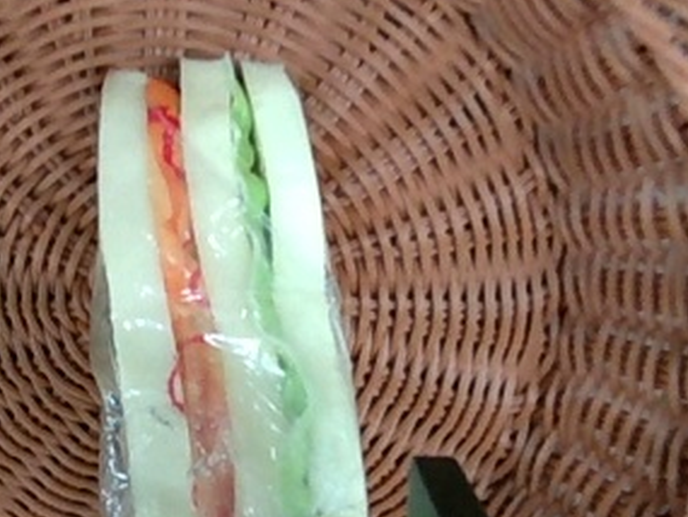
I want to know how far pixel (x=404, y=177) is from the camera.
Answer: Approx. 25.6 cm.
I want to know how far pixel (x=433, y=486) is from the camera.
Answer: Approx. 14.0 cm.
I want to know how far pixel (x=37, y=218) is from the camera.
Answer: Approx. 25.4 cm.
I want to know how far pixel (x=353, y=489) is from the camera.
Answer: Approx. 18.8 cm.
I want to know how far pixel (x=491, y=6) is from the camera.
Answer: Approx. 23.9 cm.
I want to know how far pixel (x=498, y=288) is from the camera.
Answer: Approx. 27.0 cm.
